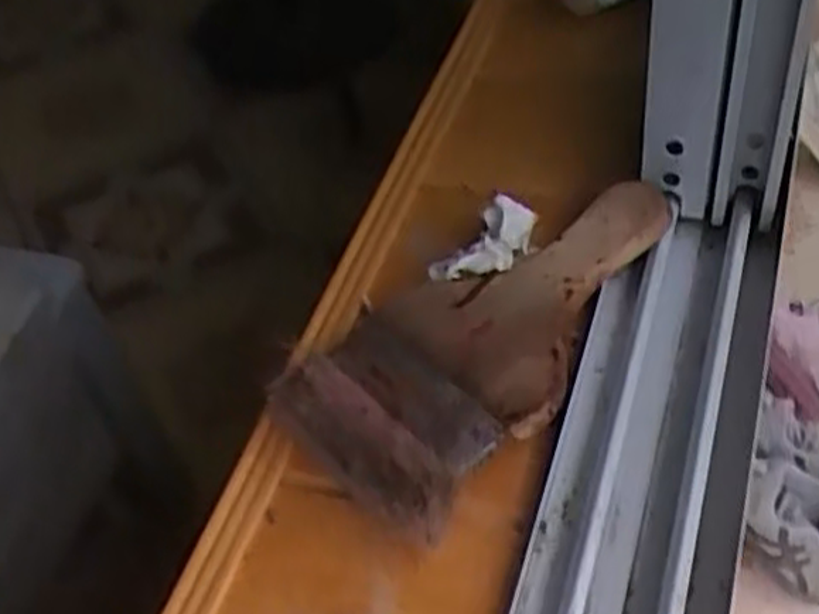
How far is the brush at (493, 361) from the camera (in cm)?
42.7
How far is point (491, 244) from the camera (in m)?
0.436
